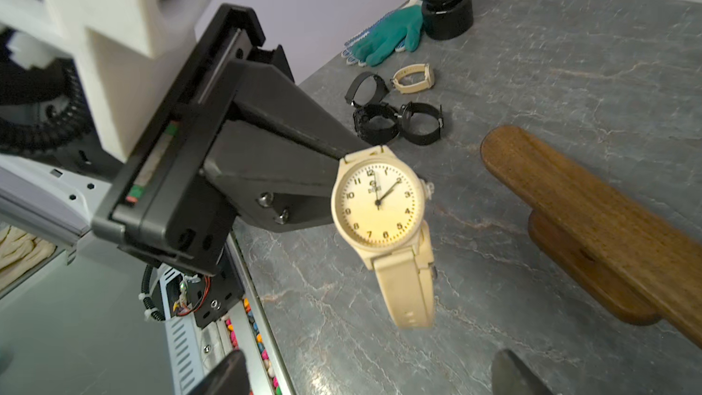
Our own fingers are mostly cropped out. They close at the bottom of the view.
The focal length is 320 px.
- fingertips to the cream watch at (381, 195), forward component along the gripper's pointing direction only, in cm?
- Roughly 2.8 centimeters ahead of the tips.
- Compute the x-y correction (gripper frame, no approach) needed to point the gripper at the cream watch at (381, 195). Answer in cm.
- Move the gripper 0.4 centimeters to the right and 4.1 centimeters up.
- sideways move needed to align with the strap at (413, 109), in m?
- About 0.067 meters to the right.
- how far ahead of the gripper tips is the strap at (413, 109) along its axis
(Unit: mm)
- Something like 424 millimeters.
